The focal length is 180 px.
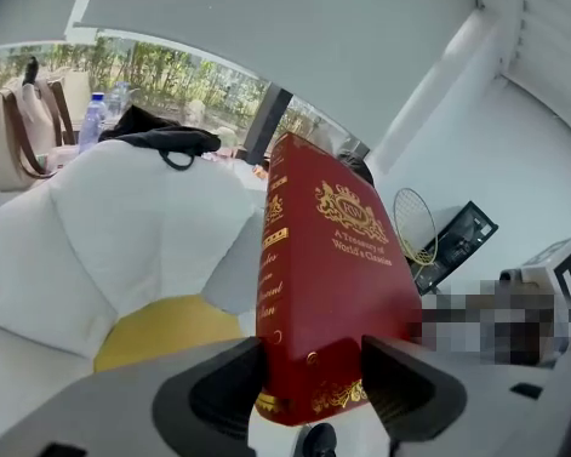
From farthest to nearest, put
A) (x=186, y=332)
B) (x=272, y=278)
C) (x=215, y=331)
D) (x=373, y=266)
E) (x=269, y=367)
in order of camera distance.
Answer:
(x=215, y=331) > (x=186, y=332) > (x=373, y=266) > (x=272, y=278) > (x=269, y=367)

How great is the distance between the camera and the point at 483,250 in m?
1.35

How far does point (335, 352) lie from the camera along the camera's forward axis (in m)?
0.08

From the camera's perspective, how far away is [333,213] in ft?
0.45

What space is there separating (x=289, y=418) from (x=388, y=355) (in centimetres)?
5.7

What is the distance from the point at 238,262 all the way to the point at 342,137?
1.47 meters

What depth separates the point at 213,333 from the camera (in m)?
0.44

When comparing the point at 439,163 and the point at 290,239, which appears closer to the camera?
the point at 290,239

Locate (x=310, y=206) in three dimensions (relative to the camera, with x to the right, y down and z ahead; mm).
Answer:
(18, -16, 131)

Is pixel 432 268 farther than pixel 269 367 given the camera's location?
Yes

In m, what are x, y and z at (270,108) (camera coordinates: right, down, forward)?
(-0.079, -0.557, 0.794)

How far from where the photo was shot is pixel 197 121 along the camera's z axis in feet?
3.29

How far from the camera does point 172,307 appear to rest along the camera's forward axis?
1.434 ft

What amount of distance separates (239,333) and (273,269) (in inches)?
19.01

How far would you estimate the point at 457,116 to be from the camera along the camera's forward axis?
125.3 cm

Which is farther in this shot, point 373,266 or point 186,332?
point 186,332

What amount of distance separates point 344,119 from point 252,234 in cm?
92.5

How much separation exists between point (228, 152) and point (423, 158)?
185.6 cm

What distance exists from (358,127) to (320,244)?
1271 mm

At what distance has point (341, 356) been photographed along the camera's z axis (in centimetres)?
8.4

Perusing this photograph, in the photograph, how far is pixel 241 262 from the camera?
51.3 centimetres

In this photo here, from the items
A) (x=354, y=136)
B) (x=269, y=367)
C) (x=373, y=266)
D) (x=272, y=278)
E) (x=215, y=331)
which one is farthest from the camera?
(x=354, y=136)

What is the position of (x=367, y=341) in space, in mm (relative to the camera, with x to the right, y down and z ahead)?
(39, 55, 73)
